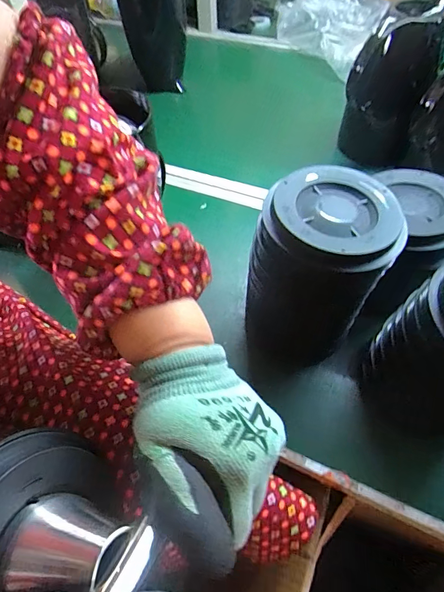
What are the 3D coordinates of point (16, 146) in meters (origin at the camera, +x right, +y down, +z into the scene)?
(-0.112, -0.081, 0.202)

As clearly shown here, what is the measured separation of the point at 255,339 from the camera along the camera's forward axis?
1.449 ft

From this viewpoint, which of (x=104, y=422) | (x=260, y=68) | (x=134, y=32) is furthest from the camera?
(x=260, y=68)

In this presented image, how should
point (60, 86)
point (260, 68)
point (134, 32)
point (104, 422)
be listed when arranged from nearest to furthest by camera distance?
point (60, 86) → point (104, 422) → point (134, 32) → point (260, 68)

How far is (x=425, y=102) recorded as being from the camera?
1.608 feet

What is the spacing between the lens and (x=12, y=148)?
0.660 ft

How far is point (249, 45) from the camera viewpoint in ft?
3.139

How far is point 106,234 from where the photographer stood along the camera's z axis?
219 millimetres

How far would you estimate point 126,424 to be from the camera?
0.273 meters

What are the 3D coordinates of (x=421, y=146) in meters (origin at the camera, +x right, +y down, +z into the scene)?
(0.277, -0.207, 0.540)

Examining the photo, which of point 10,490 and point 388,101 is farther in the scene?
point 388,101

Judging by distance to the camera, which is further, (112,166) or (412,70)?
(412,70)

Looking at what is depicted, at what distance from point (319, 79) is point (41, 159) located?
789mm

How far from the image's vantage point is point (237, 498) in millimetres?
188

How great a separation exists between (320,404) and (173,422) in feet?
0.884

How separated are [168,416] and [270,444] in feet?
0.193

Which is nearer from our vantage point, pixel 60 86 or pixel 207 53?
pixel 60 86

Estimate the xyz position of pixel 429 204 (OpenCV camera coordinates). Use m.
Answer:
(0.220, -0.096, 0.412)

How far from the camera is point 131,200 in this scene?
0.733 feet

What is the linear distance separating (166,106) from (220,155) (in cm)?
16.2

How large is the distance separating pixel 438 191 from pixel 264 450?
359 millimetres

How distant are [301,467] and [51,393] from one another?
0.250 metres

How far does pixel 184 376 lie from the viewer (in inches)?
8.73
